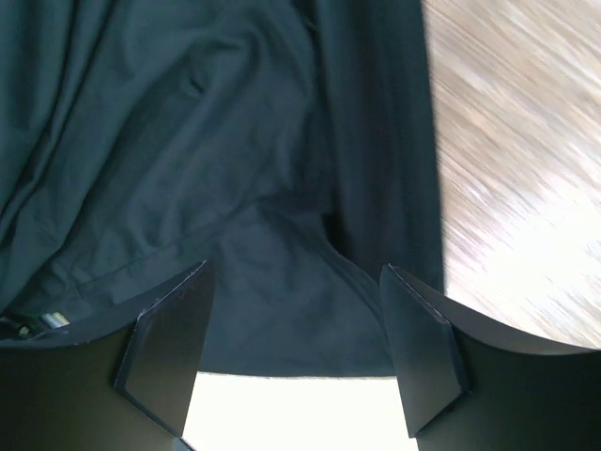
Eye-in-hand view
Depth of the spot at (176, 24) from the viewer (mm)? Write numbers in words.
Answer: Two hundred one millimetres.
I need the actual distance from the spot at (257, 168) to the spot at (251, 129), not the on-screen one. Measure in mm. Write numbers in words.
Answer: Twenty-two millimetres.
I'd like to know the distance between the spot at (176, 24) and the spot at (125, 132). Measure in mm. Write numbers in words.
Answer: Seventy-five millimetres.
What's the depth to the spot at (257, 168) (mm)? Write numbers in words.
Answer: Two hundred nine millimetres.
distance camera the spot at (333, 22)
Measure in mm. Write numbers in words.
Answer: One hundred seventy millimetres.
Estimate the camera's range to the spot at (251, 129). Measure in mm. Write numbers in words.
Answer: Two hundred three millimetres.
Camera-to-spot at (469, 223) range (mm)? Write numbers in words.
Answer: One hundred seventy-eight millimetres.
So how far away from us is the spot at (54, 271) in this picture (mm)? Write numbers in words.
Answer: Three hundred millimetres.
